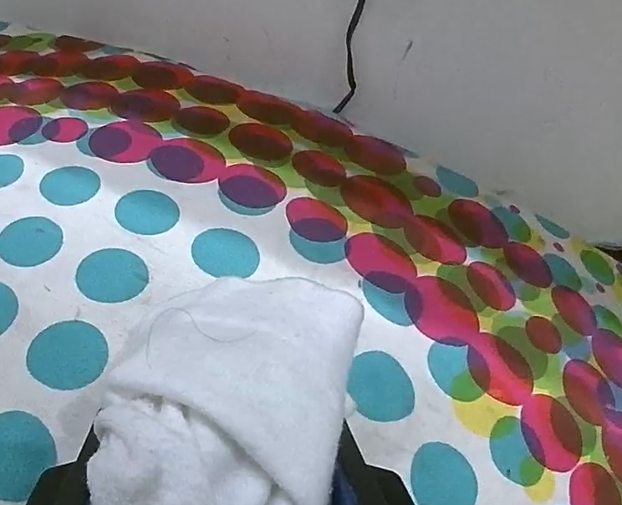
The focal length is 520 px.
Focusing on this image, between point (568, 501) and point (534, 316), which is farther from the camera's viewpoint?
point (534, 316)

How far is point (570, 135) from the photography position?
238 mm

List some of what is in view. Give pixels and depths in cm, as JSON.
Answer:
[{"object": "fluffy white terry towel", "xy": [229, 438], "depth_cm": 8.4}]

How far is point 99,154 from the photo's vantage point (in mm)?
203

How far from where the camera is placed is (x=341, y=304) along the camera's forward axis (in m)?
0.115

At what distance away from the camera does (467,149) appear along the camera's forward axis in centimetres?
26.4

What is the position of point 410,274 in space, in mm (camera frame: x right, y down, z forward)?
(39, 8, 198)

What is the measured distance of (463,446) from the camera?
0.149m

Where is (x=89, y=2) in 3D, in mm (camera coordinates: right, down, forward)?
(-130, -159, 272)

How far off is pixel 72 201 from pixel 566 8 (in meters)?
0.235

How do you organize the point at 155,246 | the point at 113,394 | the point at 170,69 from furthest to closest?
the point at 170,69 > the point at 155,246 > the point at 113,394

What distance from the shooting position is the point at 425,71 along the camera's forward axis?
24.6cm

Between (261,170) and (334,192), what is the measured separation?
3.3 cm

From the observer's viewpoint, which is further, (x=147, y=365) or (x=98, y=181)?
(x=98, y=181)

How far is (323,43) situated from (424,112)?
6.3cm

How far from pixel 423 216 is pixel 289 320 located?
0.136m

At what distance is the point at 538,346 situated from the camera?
190mm

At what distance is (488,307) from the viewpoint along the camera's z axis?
0.197 metres
